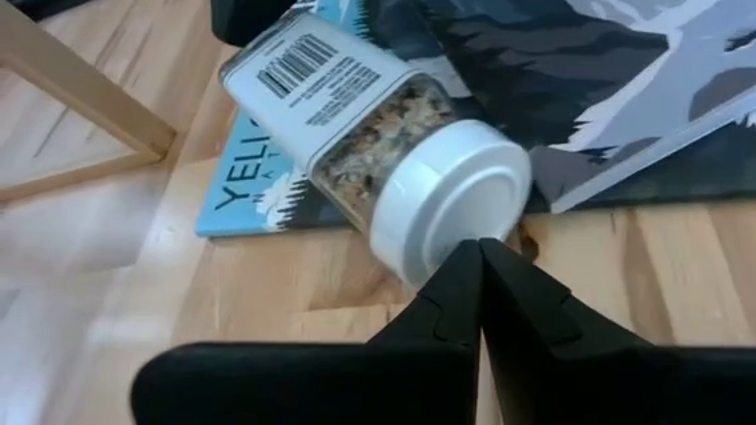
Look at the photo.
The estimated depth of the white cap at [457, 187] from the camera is 9.9 cm.
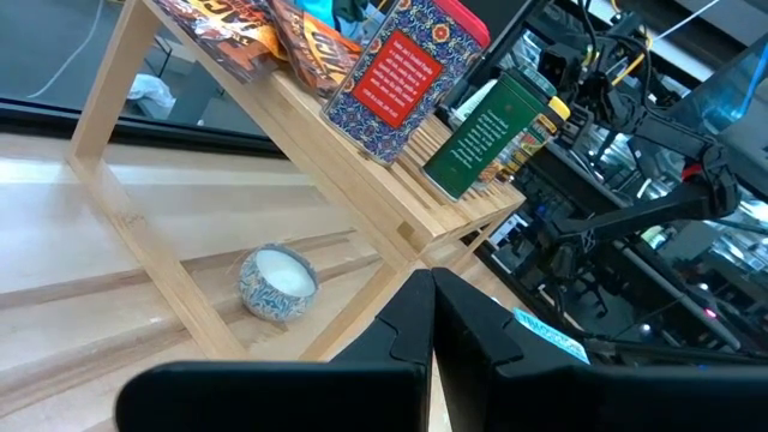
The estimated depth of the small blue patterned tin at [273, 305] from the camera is 29.2 cm.
